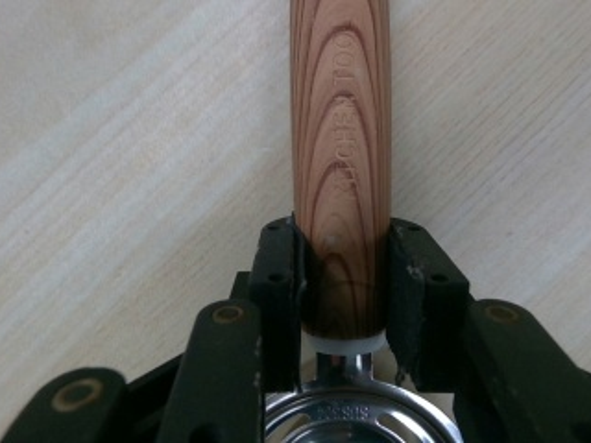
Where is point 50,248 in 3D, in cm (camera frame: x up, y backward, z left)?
(-0.7, -11.2, 6.7)

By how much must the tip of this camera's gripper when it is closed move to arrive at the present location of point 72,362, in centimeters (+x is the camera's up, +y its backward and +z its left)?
(-3.3, -0.4, 7.7)

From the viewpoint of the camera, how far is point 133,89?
0.11m

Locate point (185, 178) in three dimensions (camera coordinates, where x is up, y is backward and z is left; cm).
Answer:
(1.2, -10.9, 3.0)

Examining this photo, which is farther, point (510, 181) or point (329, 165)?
point (510, 181)

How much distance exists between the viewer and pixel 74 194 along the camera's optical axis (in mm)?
110

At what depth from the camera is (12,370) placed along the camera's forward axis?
11.7 centimetres

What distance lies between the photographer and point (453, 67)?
0.10m

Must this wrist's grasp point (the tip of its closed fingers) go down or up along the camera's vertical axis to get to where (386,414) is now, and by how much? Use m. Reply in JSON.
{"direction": "down", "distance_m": 0.033}

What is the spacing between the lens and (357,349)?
87 millimetres

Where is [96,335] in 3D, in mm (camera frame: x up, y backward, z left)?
(-32, -116, 57)

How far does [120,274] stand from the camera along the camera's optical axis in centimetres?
11.3

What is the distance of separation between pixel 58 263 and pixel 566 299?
146mm

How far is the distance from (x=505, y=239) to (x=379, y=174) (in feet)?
0.17

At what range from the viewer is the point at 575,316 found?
0.378 feet

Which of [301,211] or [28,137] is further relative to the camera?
[28,137]

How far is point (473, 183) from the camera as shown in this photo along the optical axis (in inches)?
4.32

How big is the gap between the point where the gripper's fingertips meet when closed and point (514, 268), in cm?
5.0

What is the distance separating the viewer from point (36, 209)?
11.1 centimetres

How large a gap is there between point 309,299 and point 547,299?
76 millimetres

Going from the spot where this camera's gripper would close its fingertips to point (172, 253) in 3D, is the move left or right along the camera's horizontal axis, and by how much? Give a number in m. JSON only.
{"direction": "left", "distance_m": 0.047}

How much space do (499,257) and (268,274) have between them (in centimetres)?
7.5

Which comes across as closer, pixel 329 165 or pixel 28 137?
pixel 329 165

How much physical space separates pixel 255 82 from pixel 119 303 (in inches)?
2.84

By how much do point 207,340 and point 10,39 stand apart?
9.8cm
